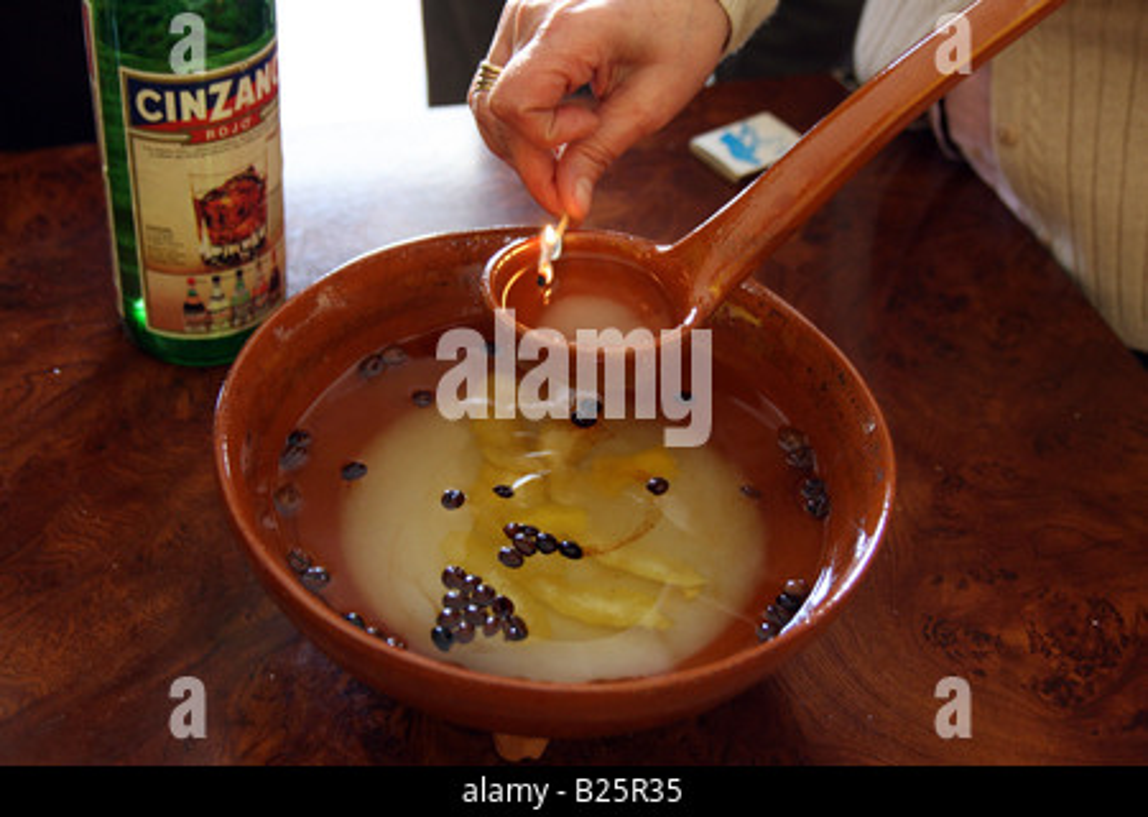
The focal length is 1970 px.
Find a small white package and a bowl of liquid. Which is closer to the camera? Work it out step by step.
Small white package: at (746, 146), depth ≈ 100.3 cm
Bowl of liquid: at (547, 496), depth ≈ 75.7 cm
Compare the depths: 75.7 < 100.3
Closer: bowl of liquid
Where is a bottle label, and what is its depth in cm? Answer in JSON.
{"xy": [207, 195], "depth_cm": 79.0}
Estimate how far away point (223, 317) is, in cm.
82.8
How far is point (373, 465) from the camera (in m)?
0.768
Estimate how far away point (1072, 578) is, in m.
0.791
